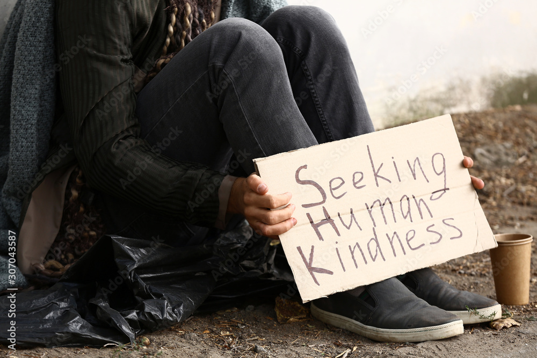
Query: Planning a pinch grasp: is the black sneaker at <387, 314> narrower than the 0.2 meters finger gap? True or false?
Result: true
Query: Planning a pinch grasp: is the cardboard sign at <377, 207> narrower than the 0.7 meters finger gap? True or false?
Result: true
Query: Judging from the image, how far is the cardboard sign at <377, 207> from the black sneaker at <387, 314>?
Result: That's roughly 0.173 meters.
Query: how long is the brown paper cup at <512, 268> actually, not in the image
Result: around 0.122 meters
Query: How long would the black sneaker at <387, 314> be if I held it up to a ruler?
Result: around 0.240 meters
